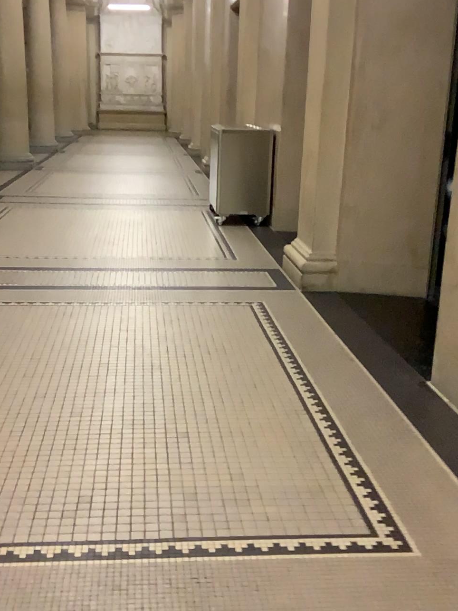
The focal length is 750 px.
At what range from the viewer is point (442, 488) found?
2.65 metres

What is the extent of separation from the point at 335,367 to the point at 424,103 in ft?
7.14

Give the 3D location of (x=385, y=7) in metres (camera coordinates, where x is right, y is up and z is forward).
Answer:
(1.00, 1.92, 4.87)

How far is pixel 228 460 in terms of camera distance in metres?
2.81

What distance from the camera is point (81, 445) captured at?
2.86 metres

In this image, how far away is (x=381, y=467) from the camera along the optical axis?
110 inches

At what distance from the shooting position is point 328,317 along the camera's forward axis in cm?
466

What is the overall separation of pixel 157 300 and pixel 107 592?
298cm

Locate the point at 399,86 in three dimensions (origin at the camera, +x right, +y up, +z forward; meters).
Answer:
(1.12, 1.44, 4.98)

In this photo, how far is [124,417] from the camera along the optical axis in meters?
3.13

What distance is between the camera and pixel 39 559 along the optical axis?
216 centimetres

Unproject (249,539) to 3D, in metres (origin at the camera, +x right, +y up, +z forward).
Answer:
(0.06, -0.71, 2.31)

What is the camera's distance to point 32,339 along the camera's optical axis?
4.05 meters

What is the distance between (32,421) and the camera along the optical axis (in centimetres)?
306

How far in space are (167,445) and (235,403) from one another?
50 cm
